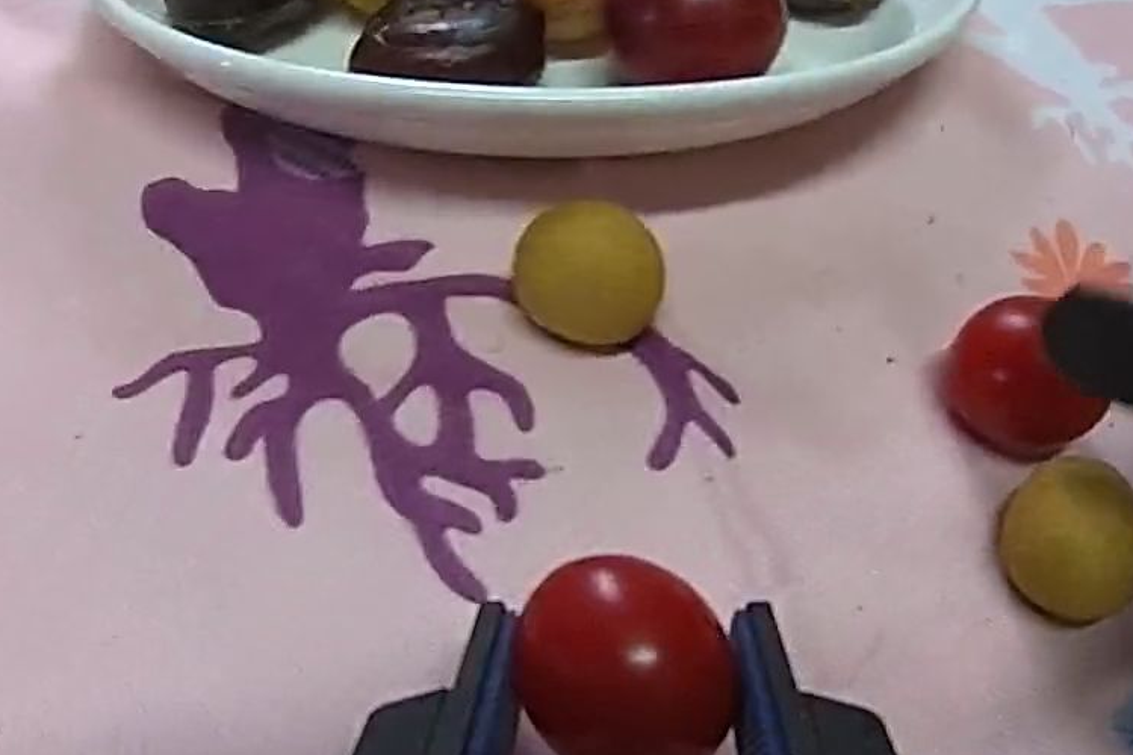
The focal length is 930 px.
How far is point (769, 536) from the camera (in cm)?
15.1
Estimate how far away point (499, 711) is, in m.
0.100
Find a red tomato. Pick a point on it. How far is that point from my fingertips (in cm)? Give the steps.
Where the fingertips would meet: at (617, 631), depth ≈ 13.1 cm
Red tomato: at (622, 695), depth ≈ 10.2 cm
Forward = object depth - fingertip depth = 10.2 - 13.1 = -2.9 cm
Right of the fingertips ≈ 0.1 cm
Down from the fingertips ≈ 0.0 cm
Total distance = sqrt(forward^2 + right^2 + down^2) = sqrt((-2.9)^2 + 0.1^2 + 0.0^2) = 2.9 cm
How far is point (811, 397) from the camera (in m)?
0.168
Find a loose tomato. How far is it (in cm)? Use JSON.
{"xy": [1023, 377], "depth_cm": 15.3}
